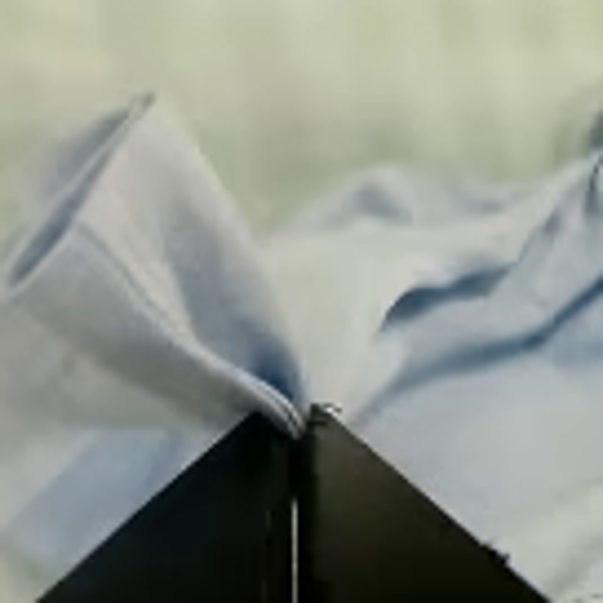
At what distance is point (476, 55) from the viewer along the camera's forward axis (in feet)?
2.065

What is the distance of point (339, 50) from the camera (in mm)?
577

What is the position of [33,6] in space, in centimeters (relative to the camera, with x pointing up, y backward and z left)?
(13.8, -49.5, 12.5)

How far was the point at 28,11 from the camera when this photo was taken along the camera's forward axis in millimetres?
493

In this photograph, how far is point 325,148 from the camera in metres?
0.555

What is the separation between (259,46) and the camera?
0.552m

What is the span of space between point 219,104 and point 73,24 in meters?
0.080

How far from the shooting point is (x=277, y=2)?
56.4cm

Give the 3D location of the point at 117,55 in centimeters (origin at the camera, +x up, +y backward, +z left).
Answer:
(11.8, -50.8, 8.8)

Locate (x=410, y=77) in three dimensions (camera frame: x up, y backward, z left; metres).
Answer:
(0.126, -0.598, -0.061)

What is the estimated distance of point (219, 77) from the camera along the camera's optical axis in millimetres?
535

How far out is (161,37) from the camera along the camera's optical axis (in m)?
0.523

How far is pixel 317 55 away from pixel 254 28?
0.124 feet

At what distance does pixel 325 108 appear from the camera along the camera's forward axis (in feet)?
1.846
